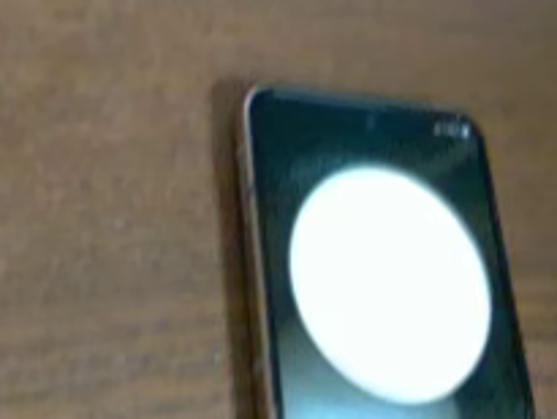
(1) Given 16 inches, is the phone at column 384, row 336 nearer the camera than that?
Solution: yes
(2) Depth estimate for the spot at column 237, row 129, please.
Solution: 8.6 inches
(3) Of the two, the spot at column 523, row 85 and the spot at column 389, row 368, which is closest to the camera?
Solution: the spot at column 389, row 368
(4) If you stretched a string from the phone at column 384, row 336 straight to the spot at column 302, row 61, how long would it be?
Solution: 2.9 inches
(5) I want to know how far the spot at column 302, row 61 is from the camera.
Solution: 9.3 inches
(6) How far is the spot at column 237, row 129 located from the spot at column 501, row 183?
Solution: 3.2 inches
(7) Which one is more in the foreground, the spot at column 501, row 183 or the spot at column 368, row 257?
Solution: the spot at column 368, row 257
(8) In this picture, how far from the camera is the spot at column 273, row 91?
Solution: 8.7 inches
